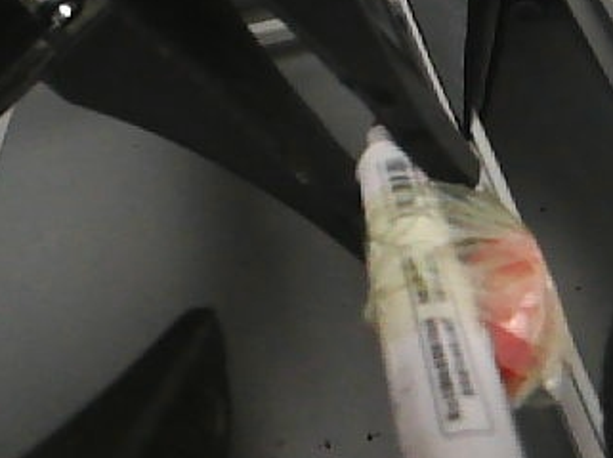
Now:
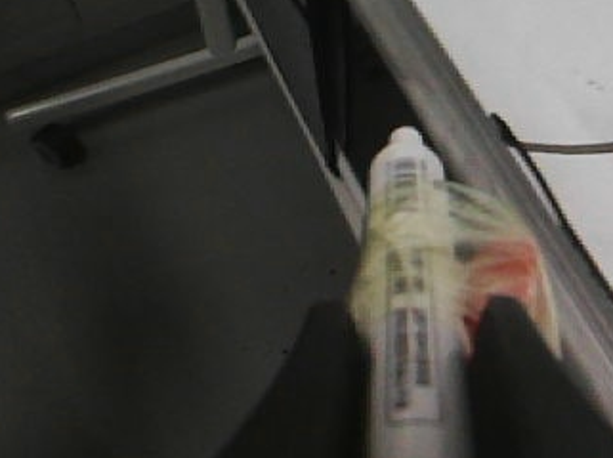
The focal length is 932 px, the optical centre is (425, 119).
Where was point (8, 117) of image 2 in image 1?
hidden
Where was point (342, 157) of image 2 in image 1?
[476, 120]
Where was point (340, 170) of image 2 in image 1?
[473, 134]
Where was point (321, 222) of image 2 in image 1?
hidden
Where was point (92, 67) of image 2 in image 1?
hidden
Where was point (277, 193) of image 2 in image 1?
hidden
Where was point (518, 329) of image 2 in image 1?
on the gripper
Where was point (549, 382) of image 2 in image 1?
on the gripper
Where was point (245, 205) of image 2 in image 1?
hidden
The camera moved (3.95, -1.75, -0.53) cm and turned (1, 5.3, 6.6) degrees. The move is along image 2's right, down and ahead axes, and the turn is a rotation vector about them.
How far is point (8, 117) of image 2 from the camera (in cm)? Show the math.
Match in image 1: hidden, so can't triangulate
Estimated depth: about 133.9 cm
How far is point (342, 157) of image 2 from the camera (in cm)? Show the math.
Match in image 1: (476, 120)
Lens distortion: small
With the camera's turn undone = (476, 120) rotated by (-1, -5.3, -6.6) degrees = (391, 135)
Shift in x = 391 - 342 = 49 px
Pixels from centre = 391 - 425 = -34 px
Depth = (focal length * move right - pixels from centre * move ahead) / shift = (932 * 3.95 - (-34) * (-0.53)) / 49 = (3681.4 - 18.02) / 49 = 3663.38 / 49 = 74.8 cm
